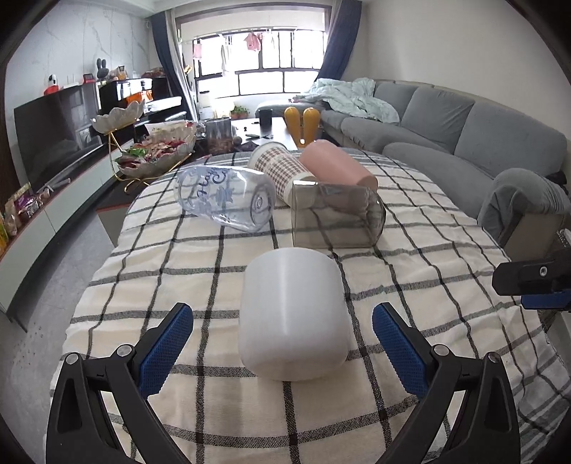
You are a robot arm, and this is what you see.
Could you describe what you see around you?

I'm looking over a table covered with a white and dark checked cloth, with several cups on it, some lying on their sides, and the tips of my gripper in the foreground. Behind the table are a grey sofa, a bright window with dark curtains, and a TV on a low cabinet to the left.

Distance, the plaid cup located at <279, 167> to the white cup located at <293, 317>?

Approximately 21.2 cm.

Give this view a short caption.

Cups on a checked tablecloth

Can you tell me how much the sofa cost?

No, I can't tell what the sofa cost just by looking at it.

